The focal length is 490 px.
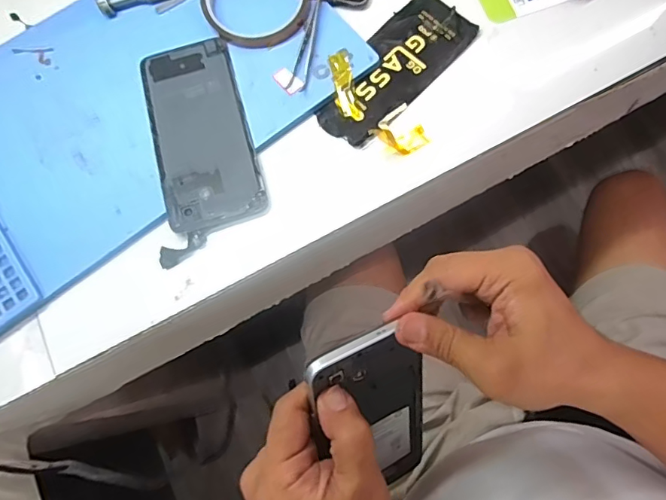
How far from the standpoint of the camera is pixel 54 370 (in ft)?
1.277

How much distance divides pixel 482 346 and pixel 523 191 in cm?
93.4

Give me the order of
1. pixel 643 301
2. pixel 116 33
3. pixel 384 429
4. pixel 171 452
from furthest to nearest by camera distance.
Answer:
pixel 171 452
pixel 643 301
pixel 116 33
pixel 384 429

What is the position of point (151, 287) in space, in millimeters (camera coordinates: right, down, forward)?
(-129, 25, 391)

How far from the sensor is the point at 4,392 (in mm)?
391

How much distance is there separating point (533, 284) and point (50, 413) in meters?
0.407

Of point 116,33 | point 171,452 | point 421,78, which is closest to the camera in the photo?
point 421,78

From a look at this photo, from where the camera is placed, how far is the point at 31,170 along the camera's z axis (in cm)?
41.9

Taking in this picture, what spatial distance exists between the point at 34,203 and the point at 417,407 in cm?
32.5

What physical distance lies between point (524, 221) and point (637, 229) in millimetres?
564

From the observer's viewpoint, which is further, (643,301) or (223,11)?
(643,301)

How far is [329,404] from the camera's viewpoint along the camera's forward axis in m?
0.294

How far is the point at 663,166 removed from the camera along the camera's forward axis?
1101 mm

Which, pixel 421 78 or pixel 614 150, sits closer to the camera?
pixel 421 78

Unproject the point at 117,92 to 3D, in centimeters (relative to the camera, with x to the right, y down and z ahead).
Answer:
(-17.5, -13.2, 42.8)

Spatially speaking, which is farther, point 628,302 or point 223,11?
point 628,302

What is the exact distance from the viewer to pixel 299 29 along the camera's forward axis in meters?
0.417

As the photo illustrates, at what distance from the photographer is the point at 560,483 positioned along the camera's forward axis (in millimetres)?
324

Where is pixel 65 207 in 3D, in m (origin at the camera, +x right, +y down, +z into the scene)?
(-0.199, -0.035, 0.408)

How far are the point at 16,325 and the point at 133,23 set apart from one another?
0.849 feet

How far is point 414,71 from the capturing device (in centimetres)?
40.1

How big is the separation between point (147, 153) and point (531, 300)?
0.309 metres

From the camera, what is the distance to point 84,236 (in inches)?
15.82
